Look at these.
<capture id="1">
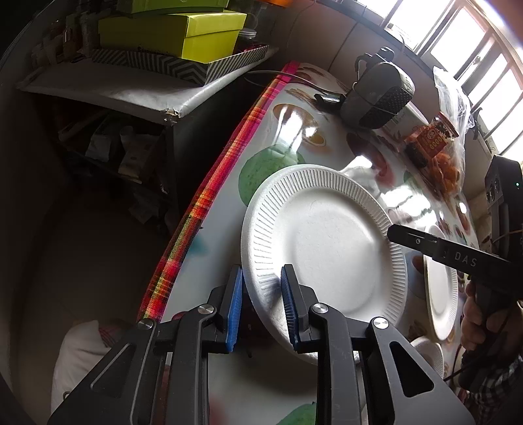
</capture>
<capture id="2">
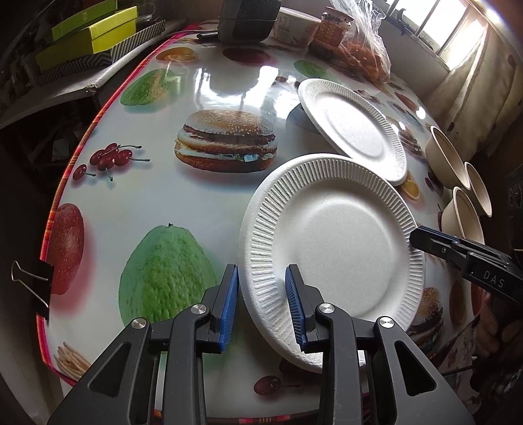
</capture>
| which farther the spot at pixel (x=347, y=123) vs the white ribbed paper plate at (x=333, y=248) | The spot at pixel (x=347, y=123) |
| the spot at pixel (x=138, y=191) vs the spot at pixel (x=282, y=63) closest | The spot at pixel (x=138, y=191) |
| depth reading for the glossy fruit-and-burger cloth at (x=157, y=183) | 0.143 m |
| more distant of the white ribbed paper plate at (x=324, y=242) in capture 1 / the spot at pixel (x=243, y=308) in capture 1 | The white ribbed paper plate at (x=324, y=242) in capture 1 |
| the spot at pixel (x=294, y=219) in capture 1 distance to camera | 0.158 m |
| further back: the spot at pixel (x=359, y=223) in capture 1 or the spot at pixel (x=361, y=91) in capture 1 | The spot at pixel (x=361, y=91) in capture 1 |
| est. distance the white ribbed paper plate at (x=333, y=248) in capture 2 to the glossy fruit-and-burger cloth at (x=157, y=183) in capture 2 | 0.147 m |
